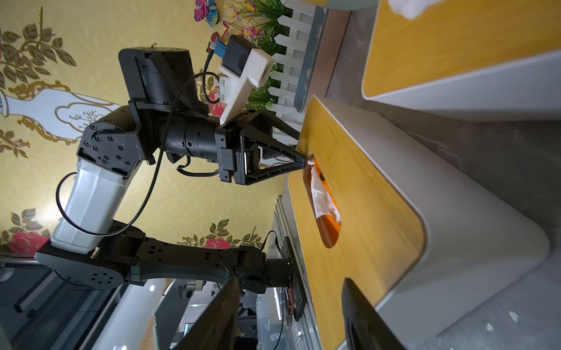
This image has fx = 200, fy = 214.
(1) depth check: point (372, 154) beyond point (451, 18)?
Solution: Yes
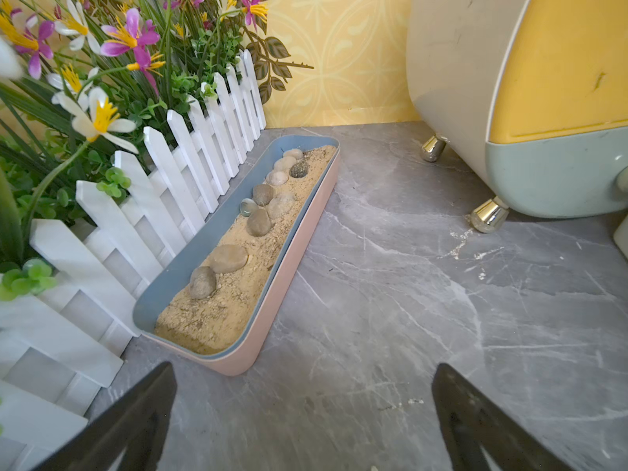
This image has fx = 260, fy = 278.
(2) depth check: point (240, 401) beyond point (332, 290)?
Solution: No
